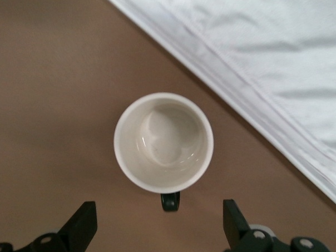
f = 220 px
Measure how far the white mug at (163, 142) is from the gripper's fingertips. I need it in inches. Just the number. 4.6
Where does the cloth at (273, 47) sit, left or right, with respect to the gripper? right
Looking through the wrist camera, do I go up or down to face the cloth at (273, 47) head-on? up
How far forward, along the gripper's axis, is the cloth at (273, 47) from the tips of the jaws, in inches? Just the number. 4.9
